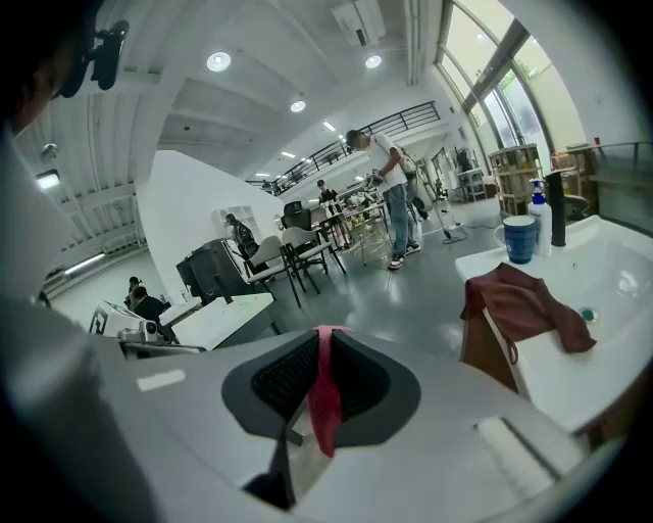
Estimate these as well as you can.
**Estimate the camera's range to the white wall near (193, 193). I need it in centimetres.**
257.8 centimetres or so.

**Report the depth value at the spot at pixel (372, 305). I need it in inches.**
The depth is 43.2 inches.

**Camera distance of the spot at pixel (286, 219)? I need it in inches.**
86.3 inches from the camera.

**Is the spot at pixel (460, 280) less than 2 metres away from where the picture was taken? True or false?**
true

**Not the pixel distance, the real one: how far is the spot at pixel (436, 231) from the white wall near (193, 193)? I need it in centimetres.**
About 473.4 centimetres apart.

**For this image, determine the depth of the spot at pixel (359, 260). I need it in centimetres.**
I'd say 221.8 centimetres.

